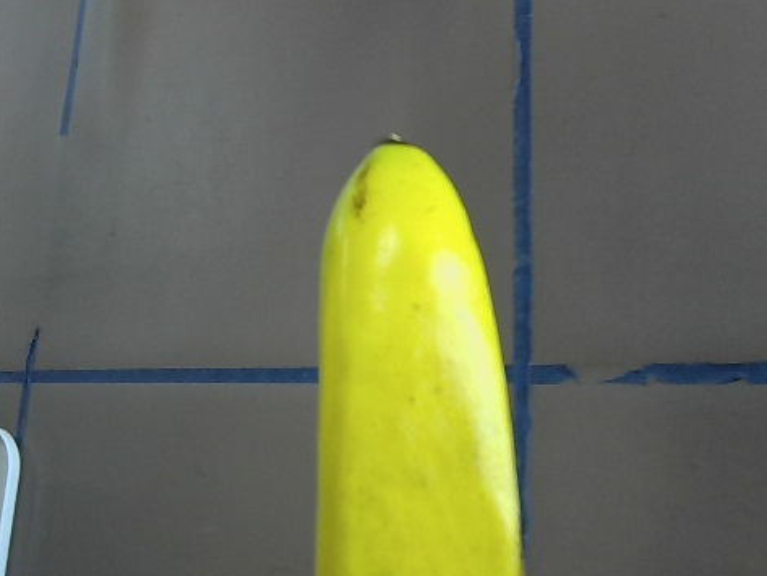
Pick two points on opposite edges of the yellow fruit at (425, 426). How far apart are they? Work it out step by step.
Actual size ≈ 3.2 cm
Endpoints: (320, 426), (509, 426)
Size in pixels = 509 - 320 = 189 px
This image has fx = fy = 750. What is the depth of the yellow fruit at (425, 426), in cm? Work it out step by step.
Depth = focal length * actual size / size in pixels = 750 * 3.2 / 189 = 12.7 cm
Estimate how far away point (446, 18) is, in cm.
45.8
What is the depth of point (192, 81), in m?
0.57
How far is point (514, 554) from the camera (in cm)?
12.1
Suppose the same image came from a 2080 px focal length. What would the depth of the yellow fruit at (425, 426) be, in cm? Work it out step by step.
Depth = focal length * actual size / size in pixels = 2080 * 3.2 / 189 = 35.2 cm
